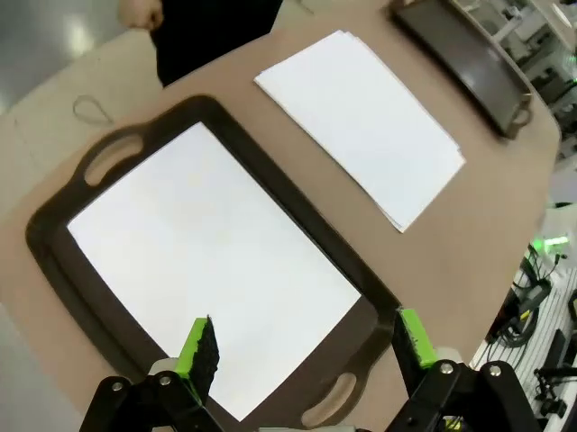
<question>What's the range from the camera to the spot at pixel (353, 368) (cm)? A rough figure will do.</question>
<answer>That's 36 centimetres.</answer>
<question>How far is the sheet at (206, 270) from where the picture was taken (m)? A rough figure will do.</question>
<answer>That's 0.35 metres.</answer>
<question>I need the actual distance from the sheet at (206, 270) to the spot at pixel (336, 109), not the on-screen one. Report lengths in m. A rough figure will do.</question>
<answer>~0.29 metres</answer>
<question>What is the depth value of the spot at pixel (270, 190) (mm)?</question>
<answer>Somewhere near 389 millimetres.</answer>
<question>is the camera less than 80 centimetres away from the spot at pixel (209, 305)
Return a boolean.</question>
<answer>true</answer>
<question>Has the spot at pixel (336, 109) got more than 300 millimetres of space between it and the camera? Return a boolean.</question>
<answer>true</answer>
